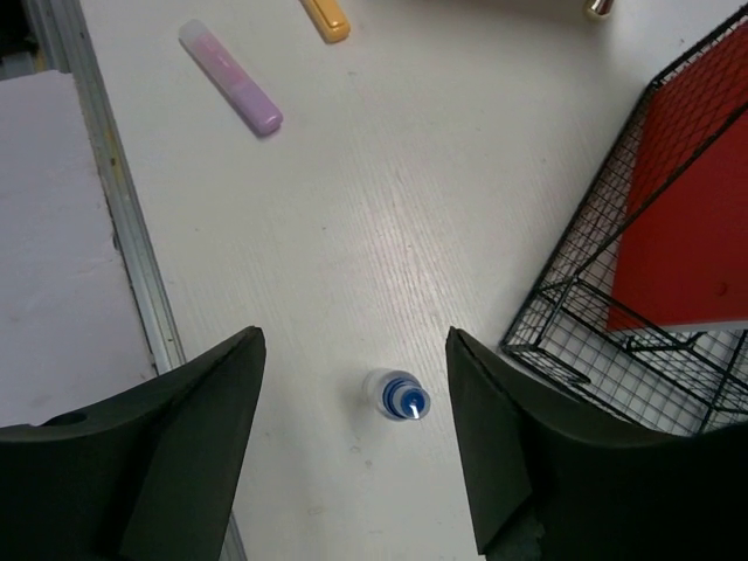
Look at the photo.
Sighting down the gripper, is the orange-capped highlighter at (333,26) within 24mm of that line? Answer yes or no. No
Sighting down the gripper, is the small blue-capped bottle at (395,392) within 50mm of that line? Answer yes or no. No
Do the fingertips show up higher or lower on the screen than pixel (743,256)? Lower
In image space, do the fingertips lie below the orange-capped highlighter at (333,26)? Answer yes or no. Yes
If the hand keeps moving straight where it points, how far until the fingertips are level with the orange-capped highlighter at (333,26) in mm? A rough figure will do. 342mm
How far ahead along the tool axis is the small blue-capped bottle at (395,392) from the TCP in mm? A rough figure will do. 34mm
